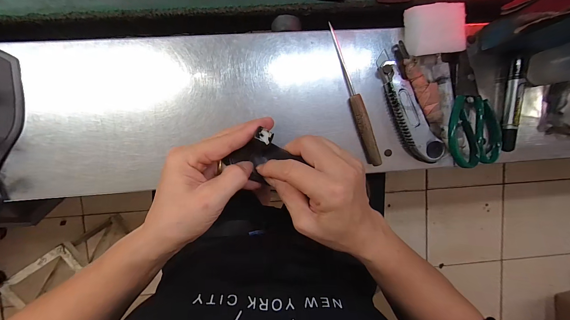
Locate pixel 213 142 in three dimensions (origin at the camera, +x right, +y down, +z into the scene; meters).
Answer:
(-0.063, -0.015, 0.221)

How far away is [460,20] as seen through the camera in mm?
319

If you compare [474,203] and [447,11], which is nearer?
[447,11]

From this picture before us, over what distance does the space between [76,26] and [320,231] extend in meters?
0.403

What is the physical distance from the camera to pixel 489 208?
1.292 metres

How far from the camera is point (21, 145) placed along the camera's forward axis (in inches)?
12.73

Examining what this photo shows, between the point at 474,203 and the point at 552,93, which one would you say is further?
the point at 474,203

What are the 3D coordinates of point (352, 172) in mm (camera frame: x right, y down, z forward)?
(57, 10, 214)

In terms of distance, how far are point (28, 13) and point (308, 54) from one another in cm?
36.0

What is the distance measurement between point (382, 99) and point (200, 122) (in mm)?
253

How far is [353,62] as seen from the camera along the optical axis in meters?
0.340

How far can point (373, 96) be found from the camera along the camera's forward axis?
352 mm

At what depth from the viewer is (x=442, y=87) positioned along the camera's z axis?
1.102ft

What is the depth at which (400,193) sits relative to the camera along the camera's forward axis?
1.246 meters

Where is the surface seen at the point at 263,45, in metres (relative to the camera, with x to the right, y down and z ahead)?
(-0.028, -0.151, 0.329)

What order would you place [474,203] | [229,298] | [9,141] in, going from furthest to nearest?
[474,203], [9,141], [229,298]

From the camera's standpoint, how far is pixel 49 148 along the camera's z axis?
0.323 metres

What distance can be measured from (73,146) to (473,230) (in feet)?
5.525

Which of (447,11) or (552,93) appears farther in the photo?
(552,93)

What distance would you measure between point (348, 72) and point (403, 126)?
10.7 centimetres

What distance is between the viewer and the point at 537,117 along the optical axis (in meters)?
0.387

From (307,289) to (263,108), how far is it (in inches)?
8.83

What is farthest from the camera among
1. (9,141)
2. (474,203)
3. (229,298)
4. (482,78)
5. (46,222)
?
(474,203)
